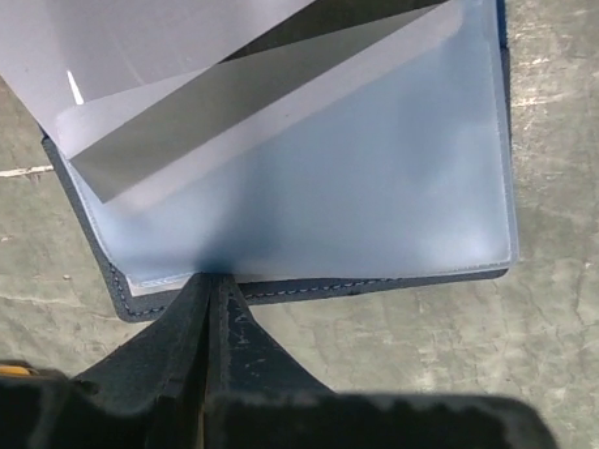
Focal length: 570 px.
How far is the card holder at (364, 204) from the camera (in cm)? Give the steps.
True size ≈ 10.0 cm
Opposite edges: (31, 112), (505, 83)
Apparent size = √((505 - 31)² + (112 - 83)²) = 475 px
Depth = focal length × true size / apparent size = 570 × 10.0 / 475 = 12.0 cm
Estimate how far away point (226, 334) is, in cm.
9.8
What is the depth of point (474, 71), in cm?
10.9
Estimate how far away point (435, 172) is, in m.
0.120
